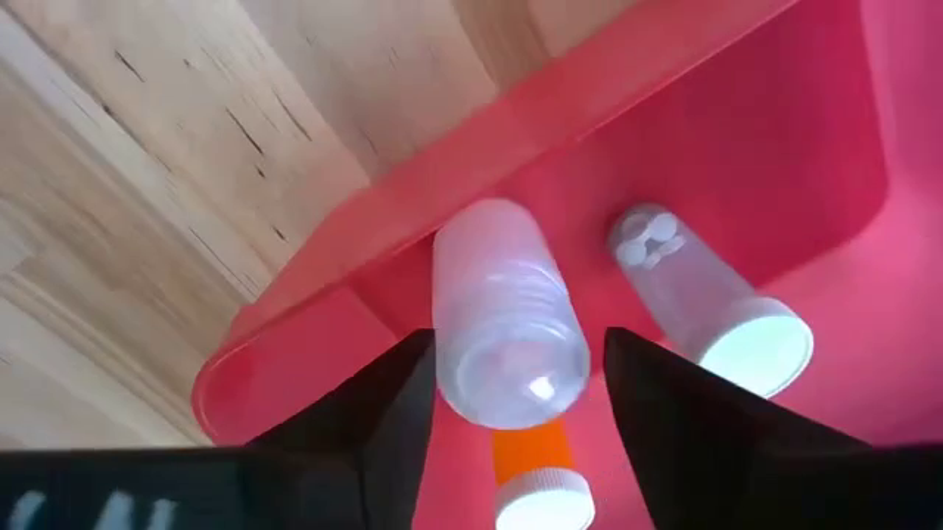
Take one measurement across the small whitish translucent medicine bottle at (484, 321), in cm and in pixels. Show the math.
Actual span ≈ 3.0 cm
Opposite edges: (436, 339), (566, 292)
Apparent span = √((566 - 436)² + (339 - 292)²) = 138 px
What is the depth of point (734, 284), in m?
0.111
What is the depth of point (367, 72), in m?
0.127
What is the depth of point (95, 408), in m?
0.172
